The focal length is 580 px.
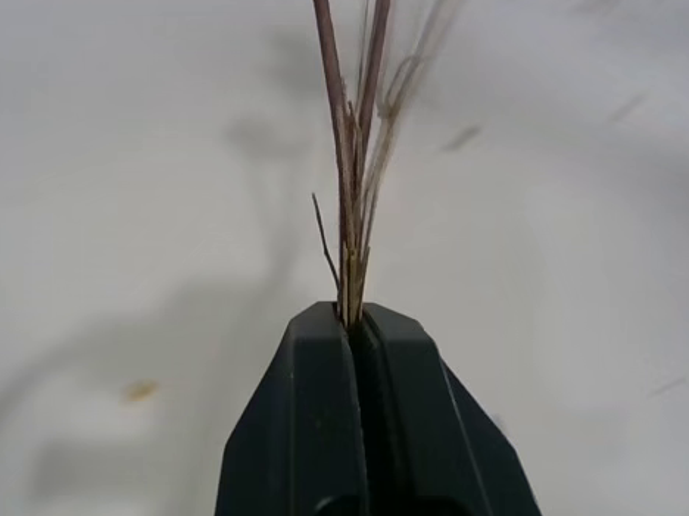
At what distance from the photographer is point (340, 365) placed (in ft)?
0.237

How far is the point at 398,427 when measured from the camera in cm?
6.5

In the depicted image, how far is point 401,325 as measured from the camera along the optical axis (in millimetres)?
84

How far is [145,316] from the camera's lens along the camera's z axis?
0.515 ft
